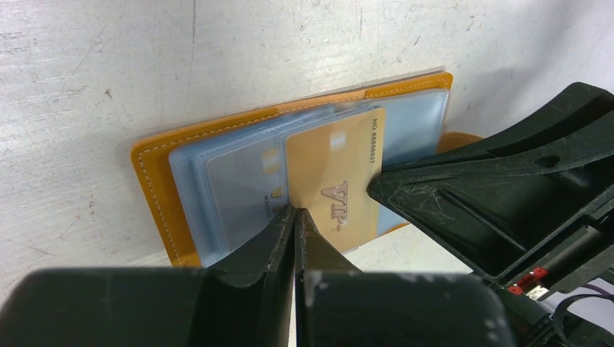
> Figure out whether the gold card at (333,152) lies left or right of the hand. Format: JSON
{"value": "right"}
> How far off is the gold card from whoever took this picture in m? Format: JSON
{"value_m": 0.147}
